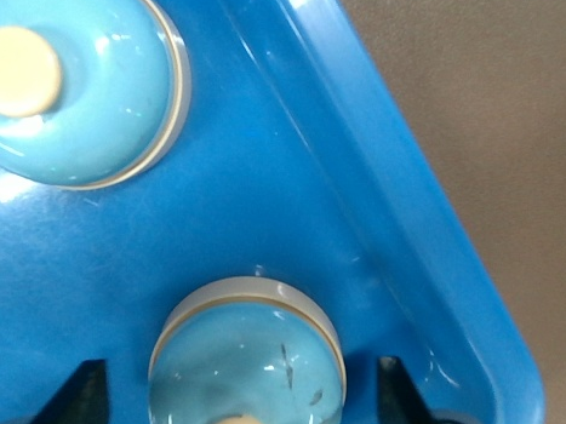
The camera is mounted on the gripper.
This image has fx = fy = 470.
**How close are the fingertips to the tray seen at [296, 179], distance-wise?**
2.7 in

